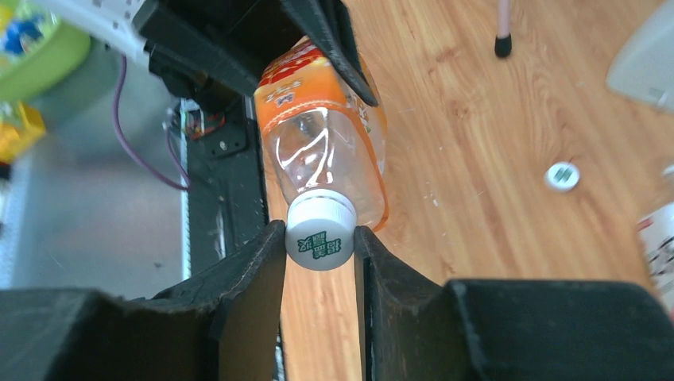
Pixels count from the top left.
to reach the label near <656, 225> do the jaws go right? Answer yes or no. yes
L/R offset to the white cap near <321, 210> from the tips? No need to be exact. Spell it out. one millimetre to the right
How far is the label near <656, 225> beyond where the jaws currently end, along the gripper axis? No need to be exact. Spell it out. eighty-two millimetres
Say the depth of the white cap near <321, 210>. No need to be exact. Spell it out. one hundred forty millimetres
